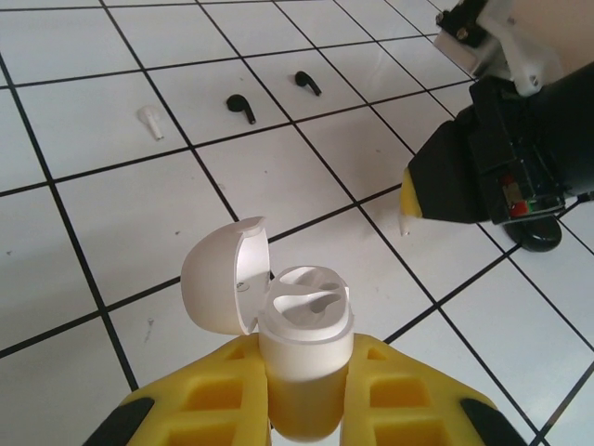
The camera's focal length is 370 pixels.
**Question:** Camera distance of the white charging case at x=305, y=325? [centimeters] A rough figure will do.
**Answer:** approximately 8 centimeters

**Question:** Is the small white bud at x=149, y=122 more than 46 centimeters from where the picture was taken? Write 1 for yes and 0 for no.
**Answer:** 0

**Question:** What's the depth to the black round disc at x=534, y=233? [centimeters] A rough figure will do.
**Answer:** approximately 32 centimeters

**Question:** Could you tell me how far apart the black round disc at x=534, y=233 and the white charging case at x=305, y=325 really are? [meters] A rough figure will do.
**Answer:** approximately 0.32 meters

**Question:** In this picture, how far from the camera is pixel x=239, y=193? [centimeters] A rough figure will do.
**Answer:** approximately 28 centimeters

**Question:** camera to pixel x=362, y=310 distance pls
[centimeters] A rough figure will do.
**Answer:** approximately 25 centimeters

